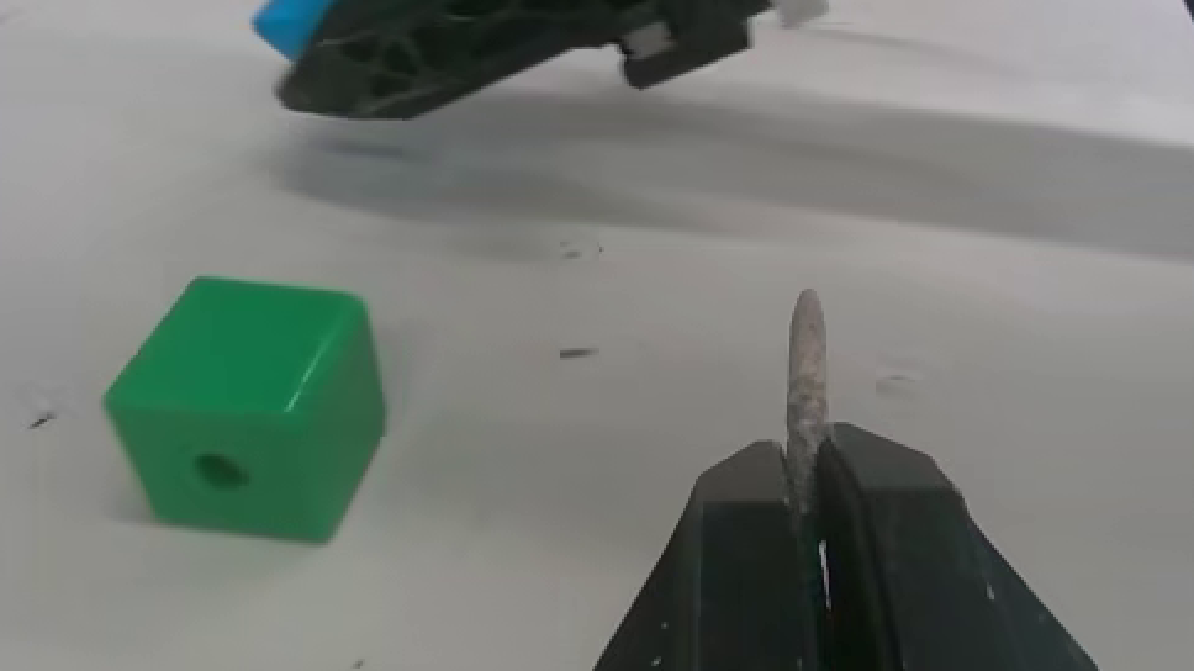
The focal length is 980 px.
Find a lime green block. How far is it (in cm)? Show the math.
Location: (242, 410)
Edges: (110, 392), (382, 423)
Span in pixels = sqrt((382 - 110)^2 + (423 - 392)^2) = 274 px
Actual span: about 4.1 cm
Distance from the camera = focal length * actual span / span in pixels = 980 * 4.1 / 274 = 14.7 cm
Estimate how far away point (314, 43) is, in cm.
19.5
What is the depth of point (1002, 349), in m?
0.203
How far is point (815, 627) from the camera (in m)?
0.067
